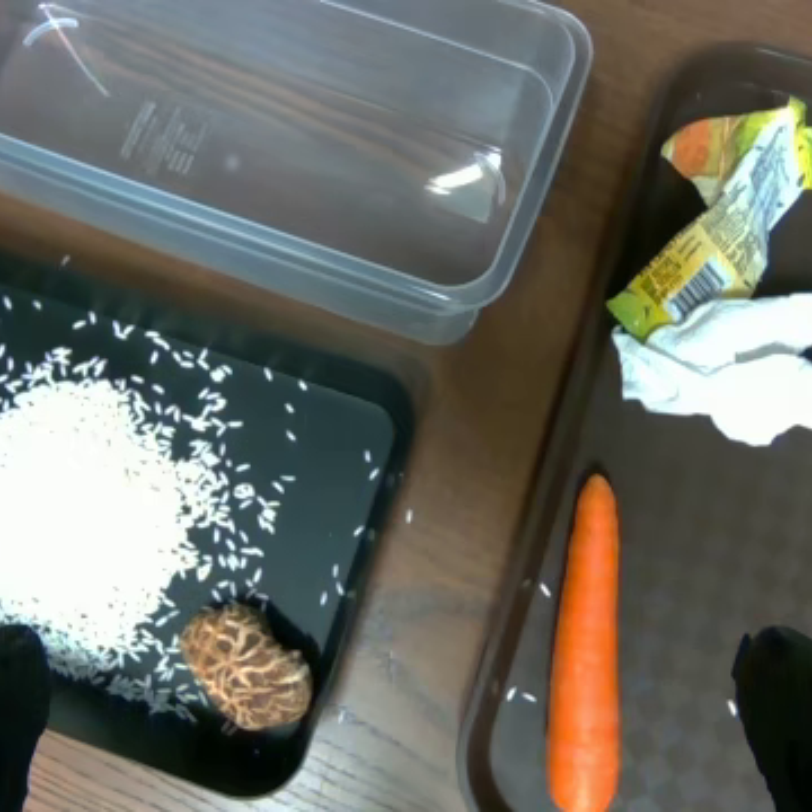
In a left-right flipped copy of this image, is the gripper to the left or right of the white tissue? Right
Rejecting the object shown higher in the frame, which of the white tissue or the carrot would be chosen? The carrot
If a reach ended at the carrot instead of the white tissue, which way must the arm go to fix it, left or right? Right
